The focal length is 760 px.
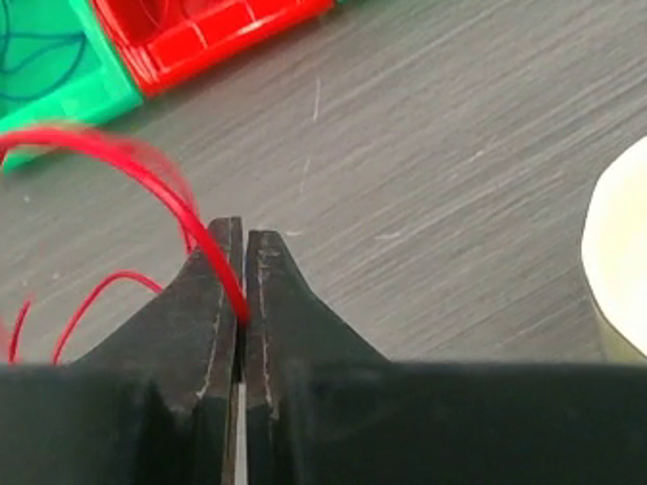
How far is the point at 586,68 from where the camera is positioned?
1.199ft

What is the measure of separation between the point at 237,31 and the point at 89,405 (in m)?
0.390

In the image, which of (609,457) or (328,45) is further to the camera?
(328,45)

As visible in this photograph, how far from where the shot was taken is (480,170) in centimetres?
36.2

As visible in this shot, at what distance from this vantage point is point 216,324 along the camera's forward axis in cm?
9.5

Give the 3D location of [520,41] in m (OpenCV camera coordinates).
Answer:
(0.100, -0.102, 0.383)

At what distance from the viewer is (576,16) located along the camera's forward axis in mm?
378

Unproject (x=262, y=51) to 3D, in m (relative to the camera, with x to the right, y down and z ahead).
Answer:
(-0.036, -0.113, 0.436)

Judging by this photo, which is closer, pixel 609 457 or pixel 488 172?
pixel 609 457

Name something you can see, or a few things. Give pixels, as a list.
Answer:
- red cable (101,153)

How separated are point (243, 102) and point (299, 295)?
1.089ft

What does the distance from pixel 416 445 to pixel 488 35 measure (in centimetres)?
38.4

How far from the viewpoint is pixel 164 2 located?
474mm

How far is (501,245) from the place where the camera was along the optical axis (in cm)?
34.5

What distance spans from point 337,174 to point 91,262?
0.147 meters

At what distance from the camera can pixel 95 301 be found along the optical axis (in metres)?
0.402

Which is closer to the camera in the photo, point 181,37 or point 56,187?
point 181,37

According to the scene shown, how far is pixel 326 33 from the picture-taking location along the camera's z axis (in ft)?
1.396
